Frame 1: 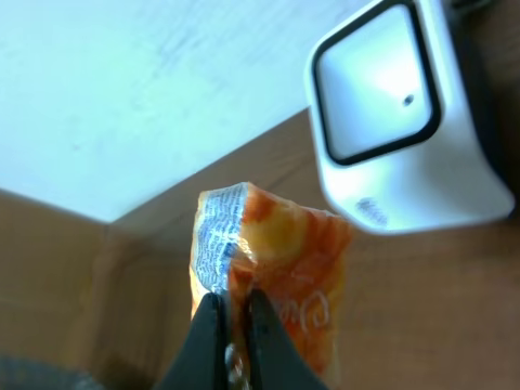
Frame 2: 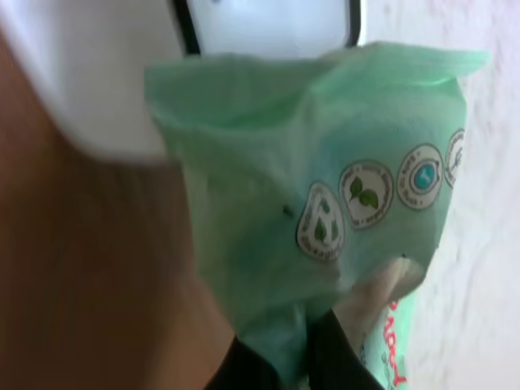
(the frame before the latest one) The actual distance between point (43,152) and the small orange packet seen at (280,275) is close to 0.592 meters.
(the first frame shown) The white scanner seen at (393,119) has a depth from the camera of 0.194 meters.
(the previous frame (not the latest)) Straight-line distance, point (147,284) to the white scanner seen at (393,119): 0.447 meters.
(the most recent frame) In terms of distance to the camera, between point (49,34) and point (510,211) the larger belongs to point (510,211).
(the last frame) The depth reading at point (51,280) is 0.159 meters.
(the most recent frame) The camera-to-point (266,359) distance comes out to 0.068 meters.
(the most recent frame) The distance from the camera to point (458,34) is 0.172 meters.
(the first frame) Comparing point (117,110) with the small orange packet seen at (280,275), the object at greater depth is point (117,110).
